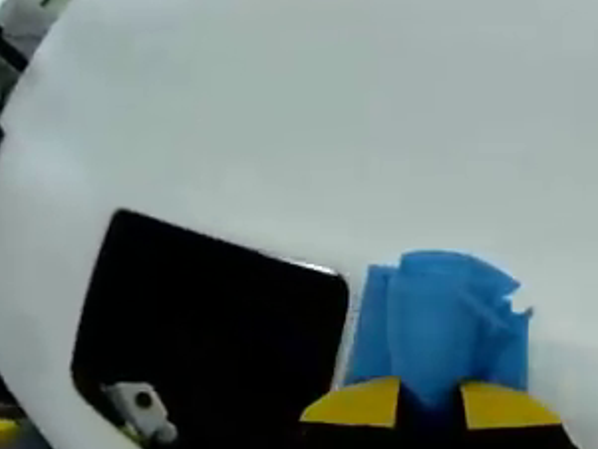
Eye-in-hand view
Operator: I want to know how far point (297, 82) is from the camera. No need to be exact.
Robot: It's about 11 inches away.
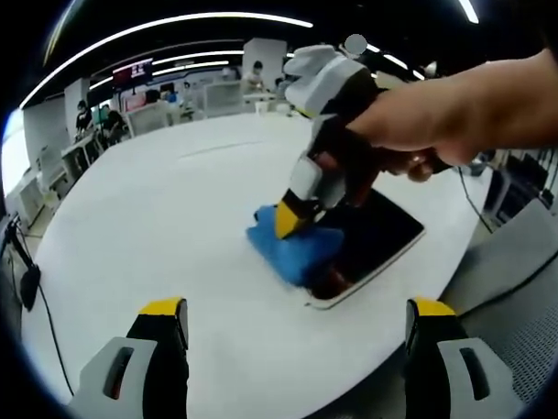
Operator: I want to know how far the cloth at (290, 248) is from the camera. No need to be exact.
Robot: It's about 7 inches away.
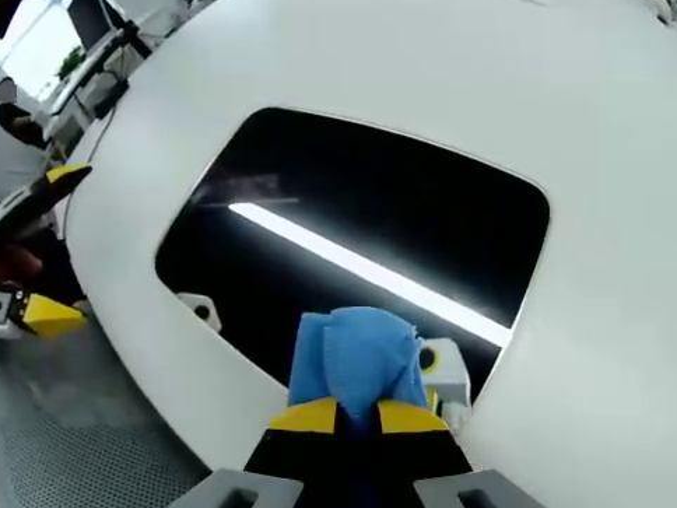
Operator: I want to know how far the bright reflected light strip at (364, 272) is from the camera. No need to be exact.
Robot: It's about 6 inches away.
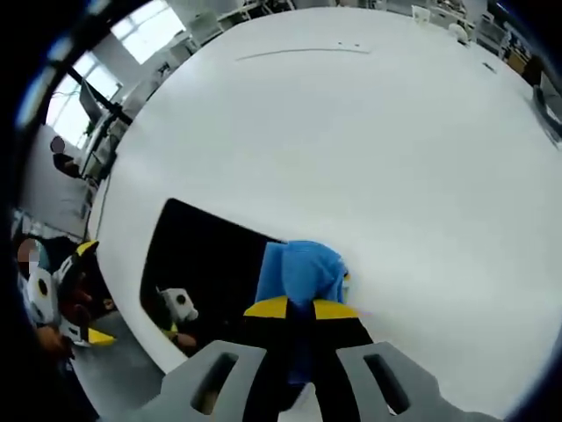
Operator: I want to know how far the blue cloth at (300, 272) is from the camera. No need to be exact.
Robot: It's about 4 inches away.
